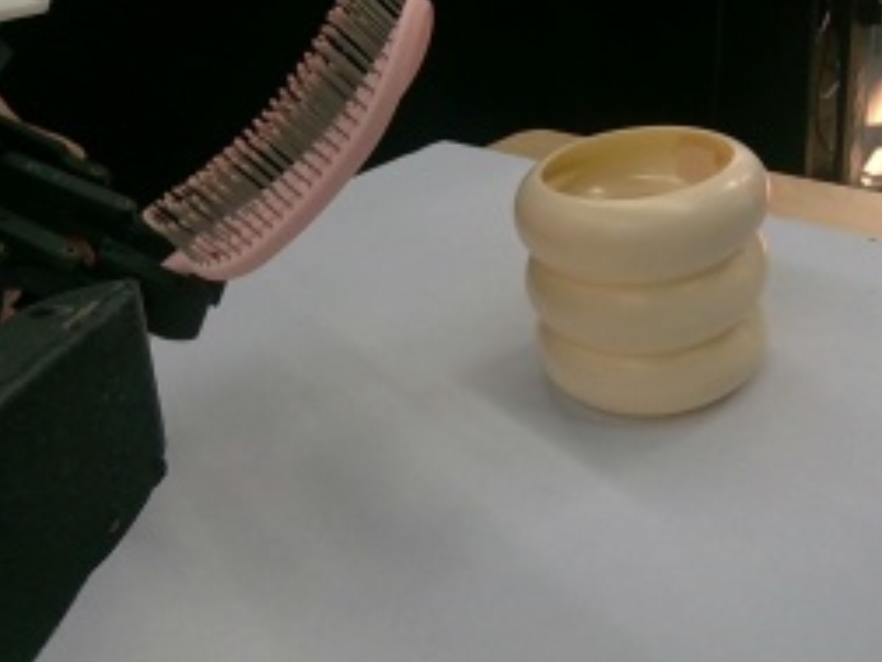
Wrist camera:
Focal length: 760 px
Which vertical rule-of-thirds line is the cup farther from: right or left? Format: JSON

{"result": "left"}

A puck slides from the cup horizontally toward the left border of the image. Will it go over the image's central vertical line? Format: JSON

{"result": "yes"}

